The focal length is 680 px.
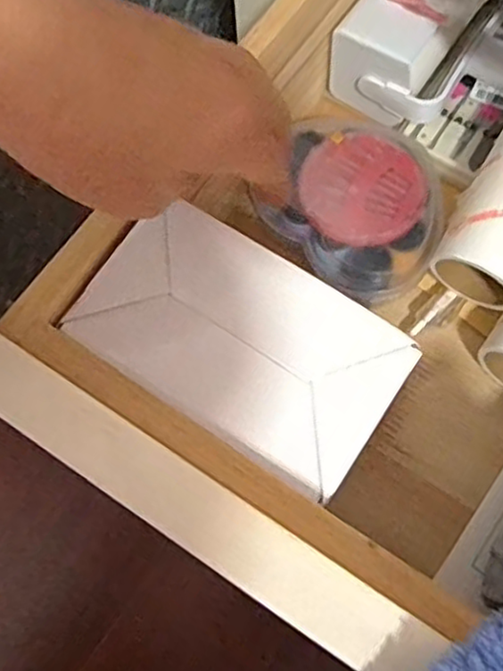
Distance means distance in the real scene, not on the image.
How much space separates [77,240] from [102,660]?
46.5cm

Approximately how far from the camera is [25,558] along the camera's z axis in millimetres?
648

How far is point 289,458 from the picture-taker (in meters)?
0.25

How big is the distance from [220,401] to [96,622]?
0.44m

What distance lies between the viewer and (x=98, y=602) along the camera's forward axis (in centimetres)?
63.0

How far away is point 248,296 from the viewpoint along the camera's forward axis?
0.26 meters

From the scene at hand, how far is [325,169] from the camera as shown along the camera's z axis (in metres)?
0.34

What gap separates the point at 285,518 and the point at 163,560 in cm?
43.2

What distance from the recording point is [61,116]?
0.556 feet

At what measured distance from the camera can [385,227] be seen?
13.01 inches

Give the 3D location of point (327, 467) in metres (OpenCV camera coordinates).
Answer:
(0.028, 0.046, 0.249)

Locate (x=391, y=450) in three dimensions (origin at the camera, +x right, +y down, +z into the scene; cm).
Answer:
(6.9, 5.4, 33.3)

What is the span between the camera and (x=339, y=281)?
0.34 meters

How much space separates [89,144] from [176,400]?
110 mm

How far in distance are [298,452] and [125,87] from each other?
5.47 inches

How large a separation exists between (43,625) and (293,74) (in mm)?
514

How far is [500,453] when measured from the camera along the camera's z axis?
0.33 m

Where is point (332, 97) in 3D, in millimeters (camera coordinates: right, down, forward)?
(49, -144, 398)
